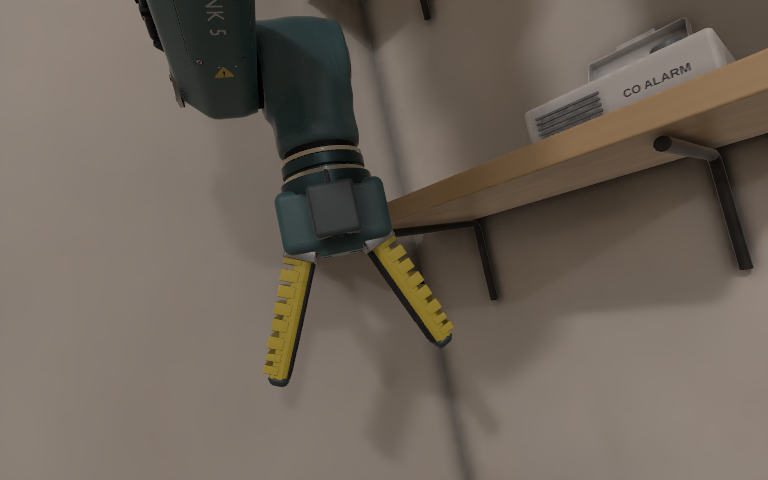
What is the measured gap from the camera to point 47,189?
1.184 feet

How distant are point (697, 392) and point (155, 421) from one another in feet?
1.675

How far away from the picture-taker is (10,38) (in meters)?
0.365

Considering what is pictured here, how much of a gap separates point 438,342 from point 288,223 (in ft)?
0.457

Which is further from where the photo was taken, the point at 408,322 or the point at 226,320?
the point at 408,322

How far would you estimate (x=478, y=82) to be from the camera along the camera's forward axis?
550 millimetres

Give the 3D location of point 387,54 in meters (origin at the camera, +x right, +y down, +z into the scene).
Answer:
(0.005, -0.290, 0.661)

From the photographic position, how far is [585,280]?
18.77 inches

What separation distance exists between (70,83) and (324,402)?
413mm

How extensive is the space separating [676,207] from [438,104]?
0.324 m

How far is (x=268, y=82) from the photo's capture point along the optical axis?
29.6 centimetres

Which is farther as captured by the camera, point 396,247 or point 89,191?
point 89,191

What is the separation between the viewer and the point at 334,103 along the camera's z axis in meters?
0.305

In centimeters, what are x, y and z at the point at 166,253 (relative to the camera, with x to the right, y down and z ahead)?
(-21.3, 1.3, 41.3)

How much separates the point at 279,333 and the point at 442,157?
15.33 inches

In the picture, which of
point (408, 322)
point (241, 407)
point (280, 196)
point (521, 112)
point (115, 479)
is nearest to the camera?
point (280, 196)

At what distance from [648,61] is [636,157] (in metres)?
0.076

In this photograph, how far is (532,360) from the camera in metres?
0.533

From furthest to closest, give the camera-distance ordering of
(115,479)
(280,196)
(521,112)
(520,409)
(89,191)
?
(520,409), (521,112), (89,191), (115,479), (280,196)

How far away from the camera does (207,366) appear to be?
1.368 ft

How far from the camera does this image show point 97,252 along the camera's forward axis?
1.232 feet

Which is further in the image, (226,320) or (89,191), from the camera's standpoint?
(226,320)

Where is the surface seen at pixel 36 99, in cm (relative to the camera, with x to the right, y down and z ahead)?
(-30.3, -12.3, 36.9)
